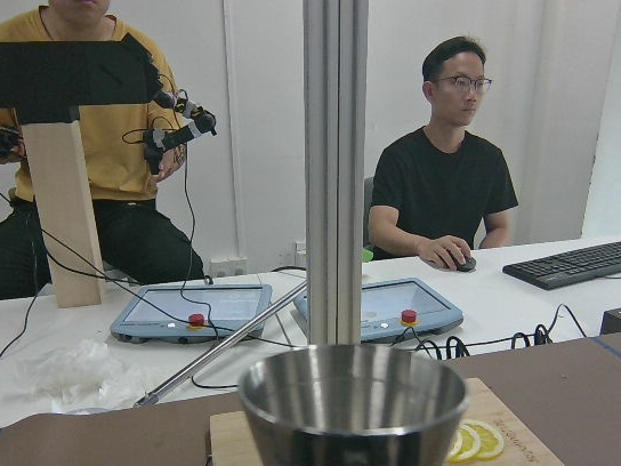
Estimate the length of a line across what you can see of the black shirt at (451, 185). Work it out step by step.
Actual span ≈ 50.0 cm
Endpoints: (377, 168), (516, 201)
Span in pixels = √((516 − 377)² + (201 − 168)²) = 143 px
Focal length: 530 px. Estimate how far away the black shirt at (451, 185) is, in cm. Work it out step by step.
Distance from the camera = focal length × actual span / span in pixels = 530 × 50.0 / 143 = 185.3 cm
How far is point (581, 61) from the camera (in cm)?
215.1
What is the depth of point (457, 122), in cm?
167.3
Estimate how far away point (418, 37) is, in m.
2.49
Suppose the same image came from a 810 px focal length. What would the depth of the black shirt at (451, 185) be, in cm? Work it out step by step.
Distance from the camera = focal length × actual span / span in pixels = 810 × 50.0 / 143 = 283.2 cm
